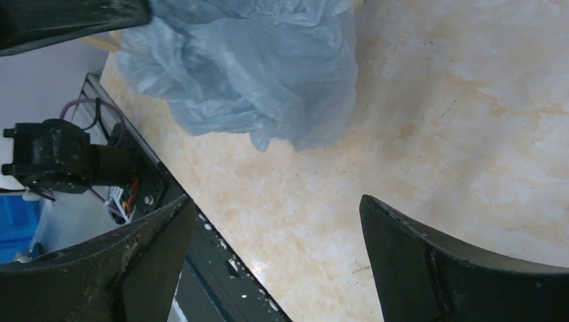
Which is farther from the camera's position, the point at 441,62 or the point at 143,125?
the point at 143,125

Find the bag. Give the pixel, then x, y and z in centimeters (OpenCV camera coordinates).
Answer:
(255, 74), at (-1.4, -4.3, 14.2)

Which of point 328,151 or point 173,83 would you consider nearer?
point 173,83

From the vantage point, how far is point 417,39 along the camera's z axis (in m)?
0.235

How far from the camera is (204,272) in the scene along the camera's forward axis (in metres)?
0.354

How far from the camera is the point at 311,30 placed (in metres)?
0.147

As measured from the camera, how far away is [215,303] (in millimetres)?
337

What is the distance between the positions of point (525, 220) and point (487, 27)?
13.7cm

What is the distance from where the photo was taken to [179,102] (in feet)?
0.550

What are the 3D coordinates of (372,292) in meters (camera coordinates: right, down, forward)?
(0.072, 0.107, 0.239)

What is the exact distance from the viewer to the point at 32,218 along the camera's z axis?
27.98 inches

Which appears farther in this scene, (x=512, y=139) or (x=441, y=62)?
(x=441, y=62)

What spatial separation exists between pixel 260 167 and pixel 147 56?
186mm

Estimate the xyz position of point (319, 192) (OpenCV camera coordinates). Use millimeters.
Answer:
(33, 28, 276)

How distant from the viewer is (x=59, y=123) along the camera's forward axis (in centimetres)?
36.4

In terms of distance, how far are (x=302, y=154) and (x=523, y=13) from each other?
0.197 metres

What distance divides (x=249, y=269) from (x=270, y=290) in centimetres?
3.4

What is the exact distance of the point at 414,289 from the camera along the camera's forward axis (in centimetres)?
8.9
